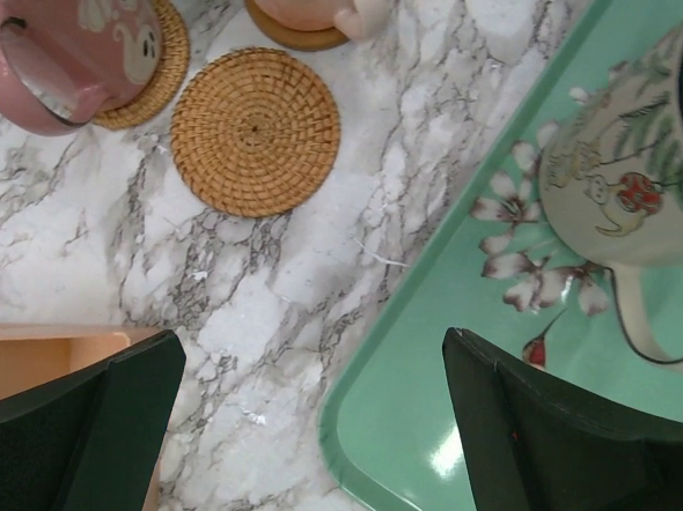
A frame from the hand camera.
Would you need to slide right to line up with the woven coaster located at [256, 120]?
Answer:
no
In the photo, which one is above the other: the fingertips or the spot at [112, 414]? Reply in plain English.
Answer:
In the photo, the fingertips are above the spot at [112, 414].
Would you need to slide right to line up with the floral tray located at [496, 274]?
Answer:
yes
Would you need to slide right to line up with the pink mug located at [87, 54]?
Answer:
no
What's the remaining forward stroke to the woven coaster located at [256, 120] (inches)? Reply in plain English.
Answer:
The forward offset of the woven coaster located at [256, 120] from the gripper's fingertips along the gripper's axis is 7.1 in.
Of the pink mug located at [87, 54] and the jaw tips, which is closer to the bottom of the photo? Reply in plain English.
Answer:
The jaw tips are nearer the bottom of the photo than the pink mug located at [87, 54].
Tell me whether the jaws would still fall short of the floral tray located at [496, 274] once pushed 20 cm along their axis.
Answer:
no
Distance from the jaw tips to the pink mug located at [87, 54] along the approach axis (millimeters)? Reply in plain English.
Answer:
In the gripper's forward direction, the gap from the tips to the pink mug located at [87, 54] measures 158 mm.
